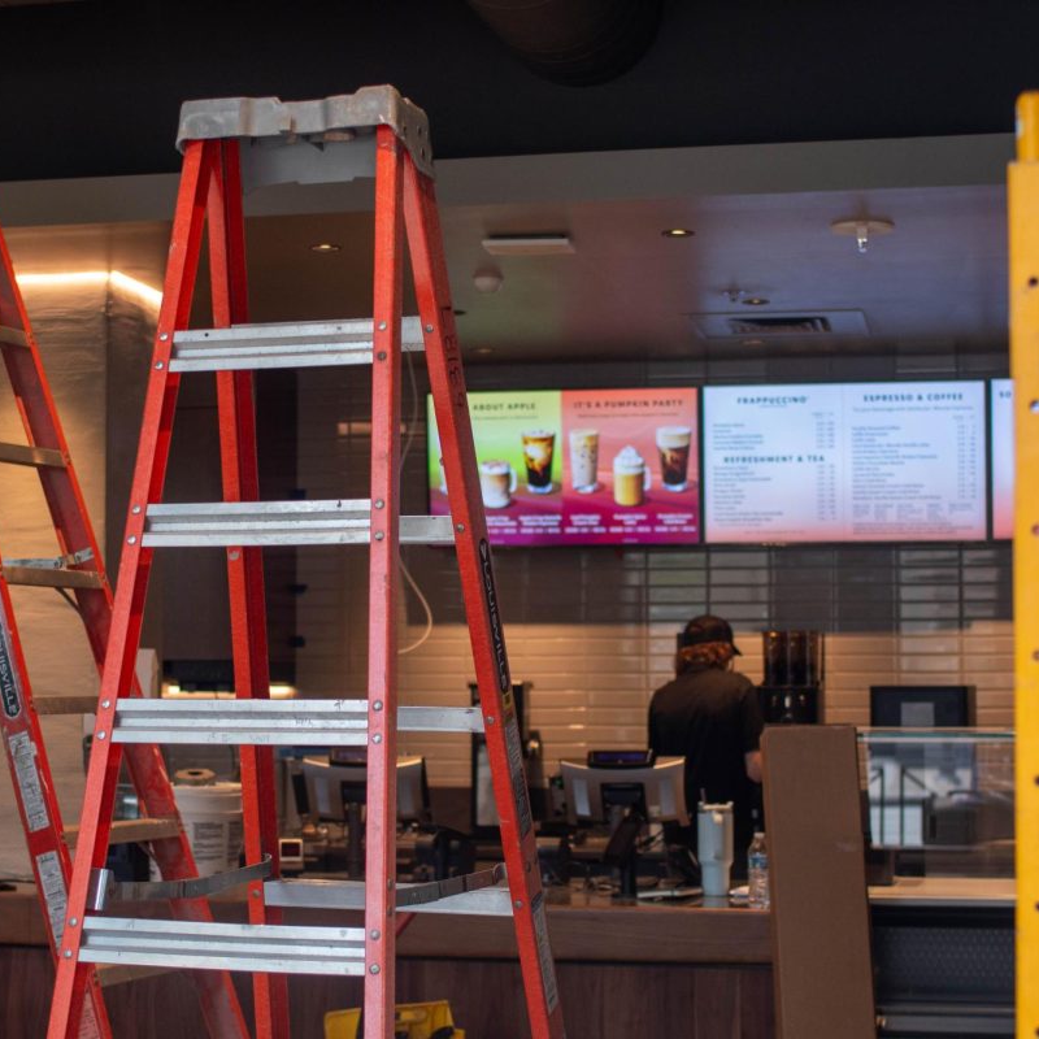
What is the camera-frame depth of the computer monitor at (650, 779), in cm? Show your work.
Opposite edges: (564, 794), (684, 790)
Actual span parallel to the image plane ≈ 34.7 cm
Span in the image = √((684 - 564)² + (794 - 790)²) = 120 px
Focal length ≈ 1830 px
Depth = focal length × actual span / span in the image = 1830 × 34.7 / 120 = 529.2 cm
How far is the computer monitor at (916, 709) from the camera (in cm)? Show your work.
Opposite edges: (869, 707), (975, 706)
Actual span parallel to the image plane ≈ 38.5 cm
Span in the image = √((975 - 869)² + (707 - 706)²) = 106 px
Depth = focal length × actual span / span in the image = 1830 × 38.5 / 106 = 664.7 cm
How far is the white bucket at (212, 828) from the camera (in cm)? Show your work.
Opposite edges: (208, 784), (208, 876)
Actual span parallel to the image plane ≈ 23.2 cm
Span in the image = 876 - 784 = 92 px
Depth = focal length × actual span / span in the image = 1830 × 23.2 / 92 = 461.5 cm
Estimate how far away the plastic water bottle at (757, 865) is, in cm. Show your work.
Opposite edges: (757, 832), (759, 910)
Actual span parallel to the image plane ≈ 18.4 cm
Span in the image = √((759 - 757)² + (910 - 832)²) = 78 px
Depth = focal length × actual span / span in the image = 1830 × 18.4 / 78 = 431.7 cm
